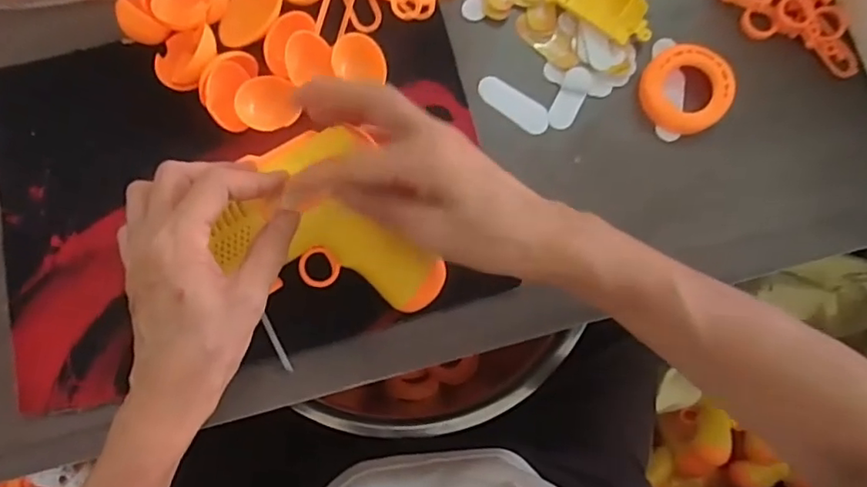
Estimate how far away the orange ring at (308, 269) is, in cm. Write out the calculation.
Opposite edges: (303, 253), (330, 286)
Actual size ≈ 2.5 cm
Size in the image = √((330 - 303)² + (286 - 253)²) = 43 px
Focal length ≈ 600 px
Depth = focal length × actual size / size in the image = 600 × 2.5 / 43 = 34.9 cm
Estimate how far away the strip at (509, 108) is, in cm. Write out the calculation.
Opposite edges: (478, 84), (548, 126)
Actual size ≈ 5.5 cm
Size in the image = √((548 - 478)² + (126 - 84)²) = 82 px
Depth = focal length × actual size / size in the image = 600 × 5.5 / 82 = 40.2 cm
